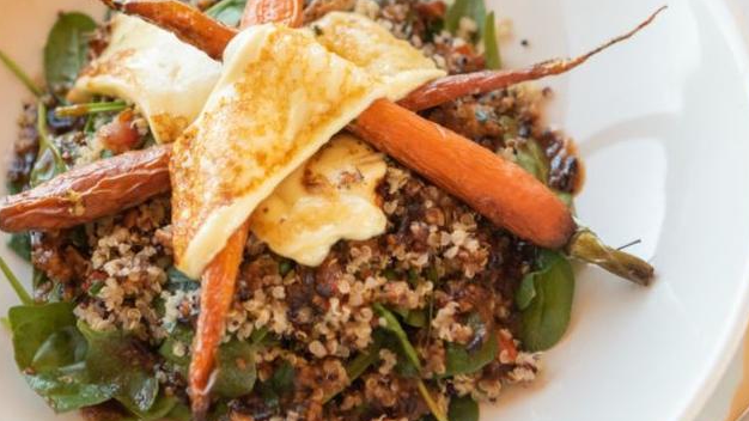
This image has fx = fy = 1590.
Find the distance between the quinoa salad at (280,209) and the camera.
about 43.7 centimeters
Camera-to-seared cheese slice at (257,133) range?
about 43.1 centimeters
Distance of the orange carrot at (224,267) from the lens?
about 42.4 centimeters
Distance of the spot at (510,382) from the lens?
about 43.8 centimeters
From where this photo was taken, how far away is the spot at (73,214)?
about 44.1 centimeters
